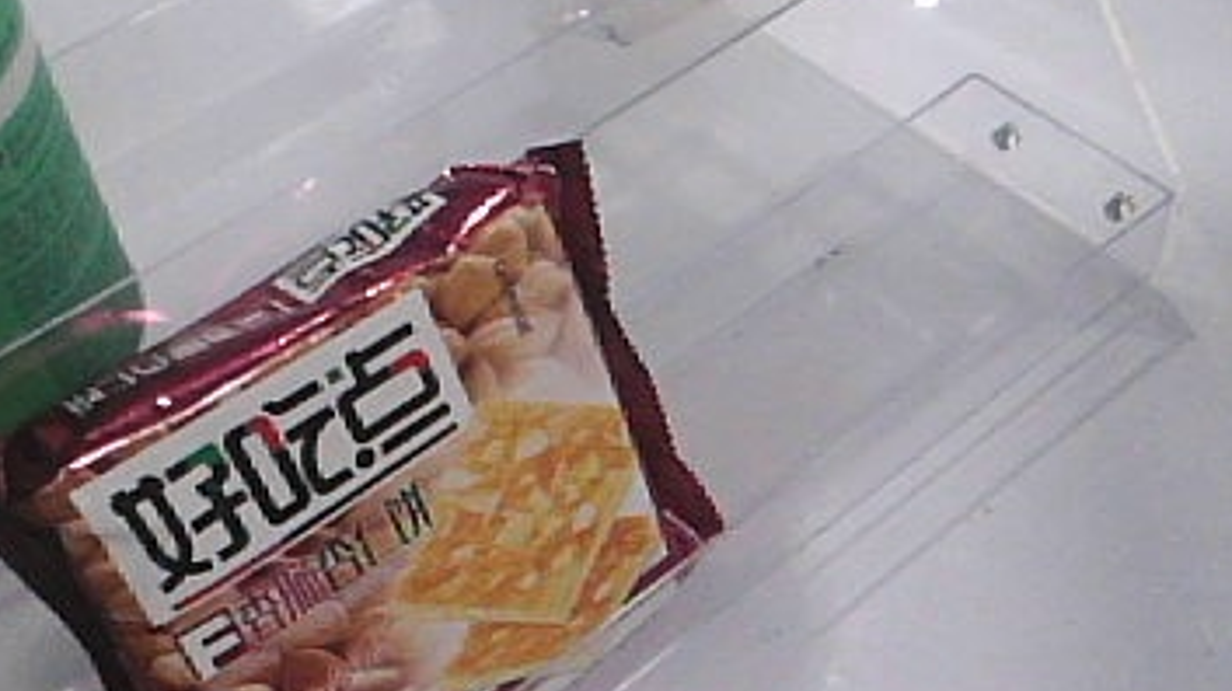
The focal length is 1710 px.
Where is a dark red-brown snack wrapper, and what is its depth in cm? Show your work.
Position in the image: (371, 500)
Edges: (101, 676), (629, 348)
Size in the image = √((629 - 101)² + (676 - 348)²) = 622 px
Physical size ≈ 13.5 cm
Distance from the camera = focal length × physical size / size in the image = 1710 × 13.5 / 622 = 37.1 cm
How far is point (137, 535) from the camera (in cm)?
33.0
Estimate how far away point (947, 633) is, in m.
0.44
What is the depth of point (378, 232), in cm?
36.1
